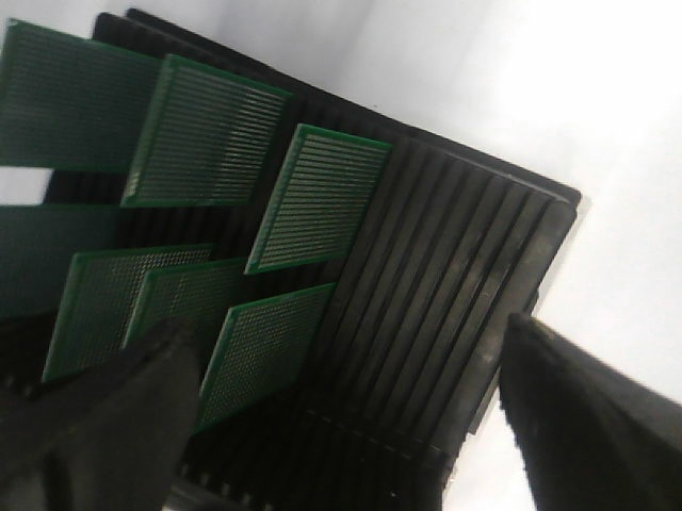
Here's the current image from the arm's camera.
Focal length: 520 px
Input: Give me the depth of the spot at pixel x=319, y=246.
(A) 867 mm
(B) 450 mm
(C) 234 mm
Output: C
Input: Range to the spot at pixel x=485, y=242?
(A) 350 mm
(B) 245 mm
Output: B
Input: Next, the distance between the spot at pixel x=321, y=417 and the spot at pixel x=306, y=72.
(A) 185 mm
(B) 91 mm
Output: A
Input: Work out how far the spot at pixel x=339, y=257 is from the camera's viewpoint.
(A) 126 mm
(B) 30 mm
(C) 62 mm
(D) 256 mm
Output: D
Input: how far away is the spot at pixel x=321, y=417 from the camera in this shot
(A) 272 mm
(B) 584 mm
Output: A
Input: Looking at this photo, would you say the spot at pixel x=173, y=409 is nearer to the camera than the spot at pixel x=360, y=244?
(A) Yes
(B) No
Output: A
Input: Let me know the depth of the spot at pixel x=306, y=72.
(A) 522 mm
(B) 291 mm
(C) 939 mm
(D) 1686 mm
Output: B
